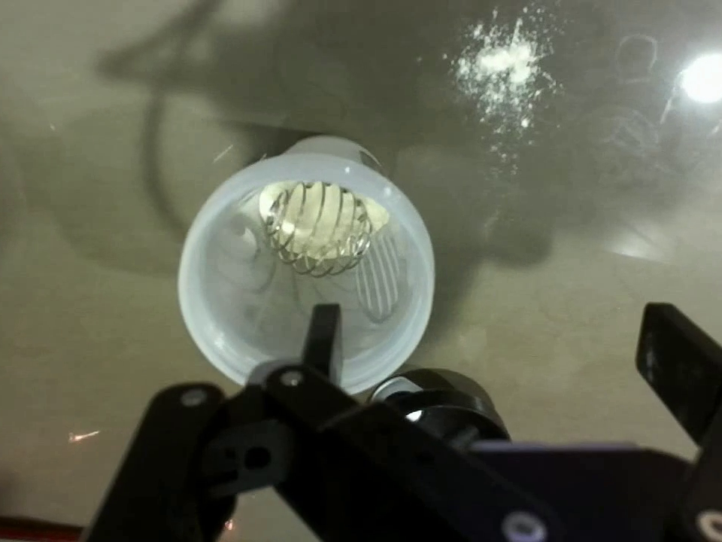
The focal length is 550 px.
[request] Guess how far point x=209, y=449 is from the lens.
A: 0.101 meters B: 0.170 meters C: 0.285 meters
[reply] A
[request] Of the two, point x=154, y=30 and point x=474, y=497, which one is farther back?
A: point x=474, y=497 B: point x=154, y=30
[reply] B
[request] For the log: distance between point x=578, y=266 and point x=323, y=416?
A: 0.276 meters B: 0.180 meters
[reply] A
